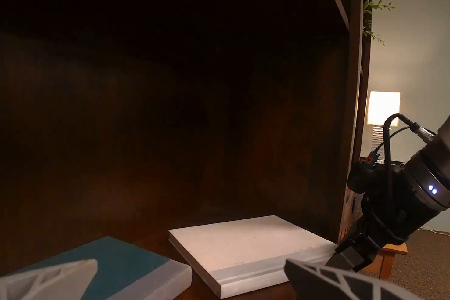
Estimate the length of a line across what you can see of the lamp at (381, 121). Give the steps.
True size ≈ 44.8 cm
Opposite edges: (380, 143), (384, 91)
Apparent size = √((384 - 380)² + (143 - 91)²) = 52 px
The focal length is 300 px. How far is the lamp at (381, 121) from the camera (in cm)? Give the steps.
Depth = focal length · true size / apparent size = 300 · 44.8 / 52 = 258.5 cm
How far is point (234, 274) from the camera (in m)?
0.384
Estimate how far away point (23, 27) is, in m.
0.309
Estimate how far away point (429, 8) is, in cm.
237.4
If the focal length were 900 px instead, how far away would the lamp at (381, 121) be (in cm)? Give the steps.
Depth = focal length · true size / apparent size = 900 · 44.8 / 52 = 775.4 cm
